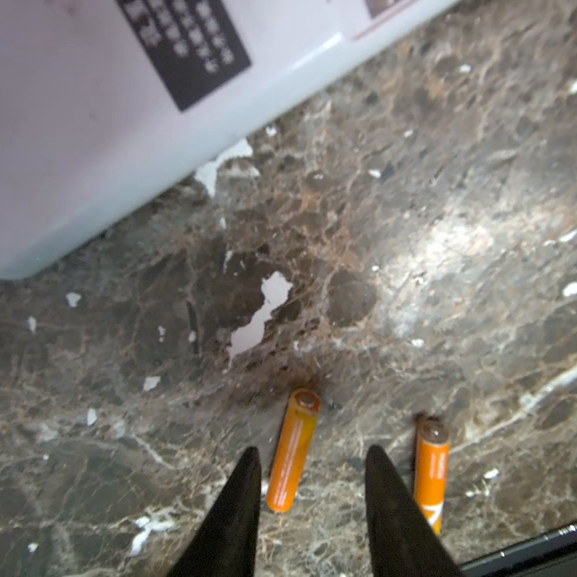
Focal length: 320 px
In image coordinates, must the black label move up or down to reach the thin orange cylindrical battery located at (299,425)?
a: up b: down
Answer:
b: down
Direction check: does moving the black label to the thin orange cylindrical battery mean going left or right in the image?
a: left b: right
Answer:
b: right
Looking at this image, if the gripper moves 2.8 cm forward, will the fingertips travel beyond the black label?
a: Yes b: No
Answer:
a: Yes
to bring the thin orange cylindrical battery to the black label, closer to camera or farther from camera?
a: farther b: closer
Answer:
b: closer
